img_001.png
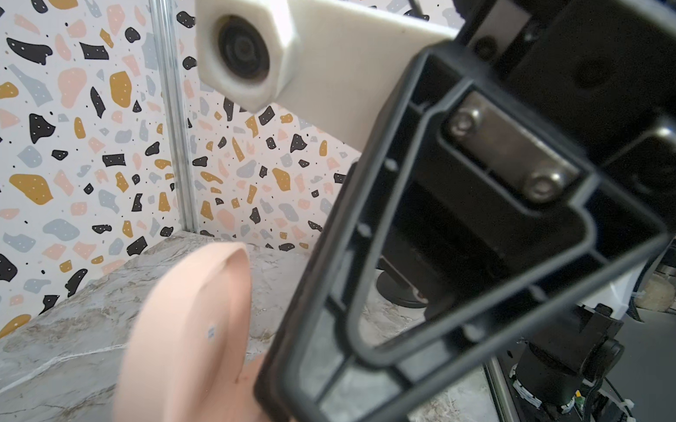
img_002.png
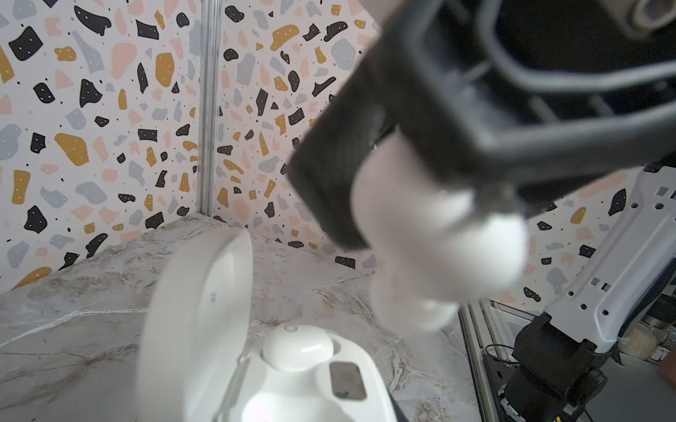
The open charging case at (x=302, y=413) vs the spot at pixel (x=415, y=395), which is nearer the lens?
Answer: open charging case at (x=302, y=413)
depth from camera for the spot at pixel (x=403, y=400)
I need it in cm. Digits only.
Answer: 40.5
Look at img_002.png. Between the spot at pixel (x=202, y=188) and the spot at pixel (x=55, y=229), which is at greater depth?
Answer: spot at pixel (x=202, y=188)
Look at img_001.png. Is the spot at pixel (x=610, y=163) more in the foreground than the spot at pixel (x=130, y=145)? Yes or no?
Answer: yes
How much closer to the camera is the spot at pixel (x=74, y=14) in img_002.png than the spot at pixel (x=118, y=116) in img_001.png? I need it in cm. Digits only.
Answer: 14.0
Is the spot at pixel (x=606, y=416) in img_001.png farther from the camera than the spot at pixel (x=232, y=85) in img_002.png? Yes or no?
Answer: no
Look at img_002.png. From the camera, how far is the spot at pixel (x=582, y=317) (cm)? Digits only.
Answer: 36.7
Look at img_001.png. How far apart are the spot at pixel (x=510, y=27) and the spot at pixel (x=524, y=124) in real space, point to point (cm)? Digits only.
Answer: 2.7
